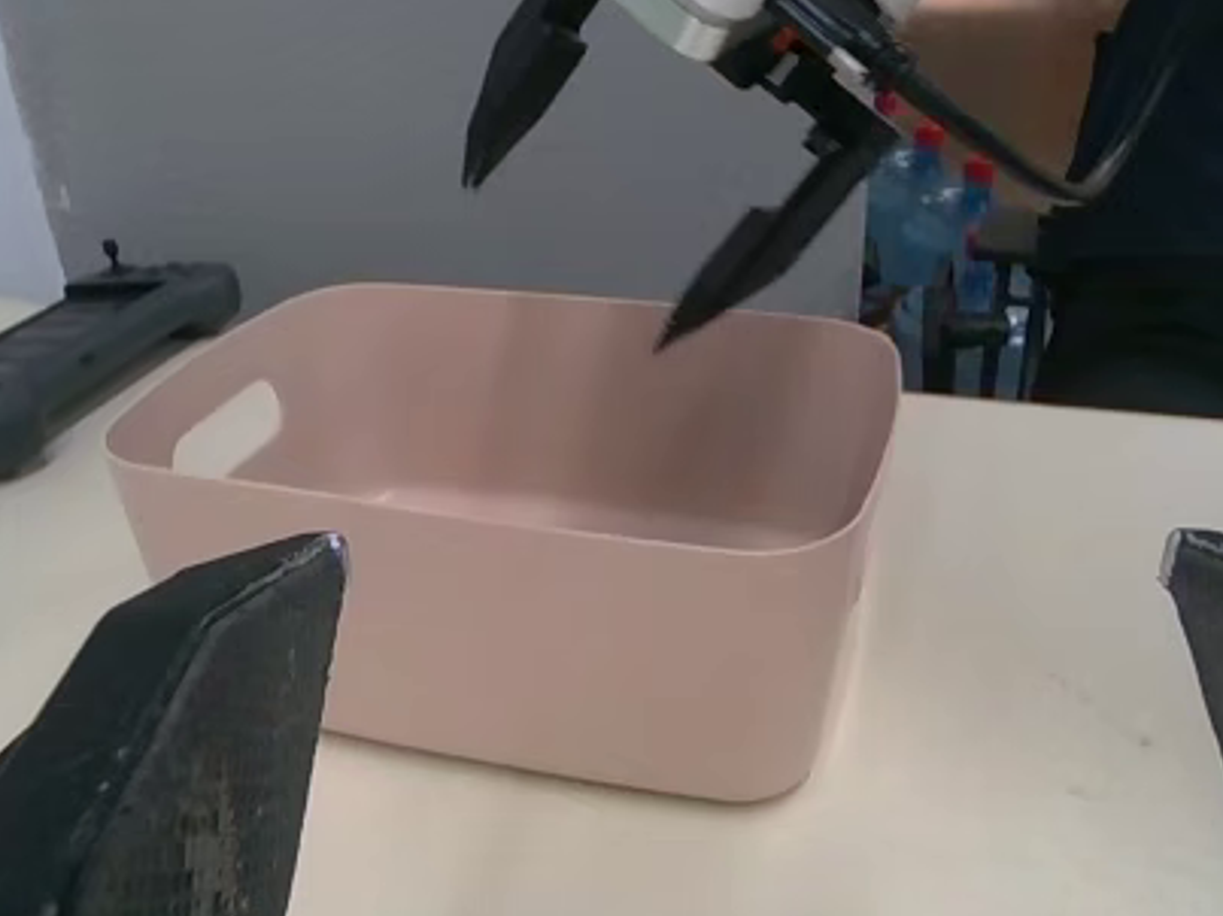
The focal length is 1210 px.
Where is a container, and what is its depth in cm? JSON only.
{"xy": [569, 456], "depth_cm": 47.5}
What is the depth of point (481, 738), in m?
0.347
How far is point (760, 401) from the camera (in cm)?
44.1
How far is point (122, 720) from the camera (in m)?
0.065
